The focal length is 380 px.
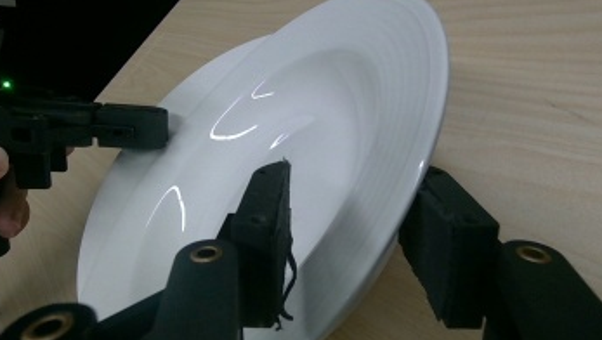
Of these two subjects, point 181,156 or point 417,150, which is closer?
point 417,150

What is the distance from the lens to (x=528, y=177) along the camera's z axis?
0.564 ft

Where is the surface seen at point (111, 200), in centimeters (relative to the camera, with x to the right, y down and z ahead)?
(-12.3, 2.0, 24.7)

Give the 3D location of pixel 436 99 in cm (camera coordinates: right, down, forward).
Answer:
(3.4, -1.8, 9.4)

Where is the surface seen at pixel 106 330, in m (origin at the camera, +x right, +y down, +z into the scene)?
(-0.031, 0.026, 0.061)

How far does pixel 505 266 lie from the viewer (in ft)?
0.219

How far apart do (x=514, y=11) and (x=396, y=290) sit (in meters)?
0.181

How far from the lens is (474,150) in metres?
0.191

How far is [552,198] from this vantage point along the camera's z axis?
0.162m

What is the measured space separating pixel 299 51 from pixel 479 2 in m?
0.128

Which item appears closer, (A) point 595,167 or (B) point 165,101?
(A) point 595,167

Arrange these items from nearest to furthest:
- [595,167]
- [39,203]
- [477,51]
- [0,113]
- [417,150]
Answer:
[417,150], [595,167], [0,113], [477,51], [39,203]

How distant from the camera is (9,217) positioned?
0.744 feet

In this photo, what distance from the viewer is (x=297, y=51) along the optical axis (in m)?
0.213

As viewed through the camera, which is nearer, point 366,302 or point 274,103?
point 366,302

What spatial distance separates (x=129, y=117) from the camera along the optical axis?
23.5 cm

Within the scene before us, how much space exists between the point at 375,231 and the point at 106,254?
0.192 meters

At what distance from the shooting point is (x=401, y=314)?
0.554 feet

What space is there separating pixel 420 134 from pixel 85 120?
206 millimetres

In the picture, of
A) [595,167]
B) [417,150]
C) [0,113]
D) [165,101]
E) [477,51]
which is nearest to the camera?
[417,150]

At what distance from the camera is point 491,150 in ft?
0.613

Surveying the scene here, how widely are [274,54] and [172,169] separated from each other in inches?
3.87

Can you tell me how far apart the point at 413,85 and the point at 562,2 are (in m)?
0.172
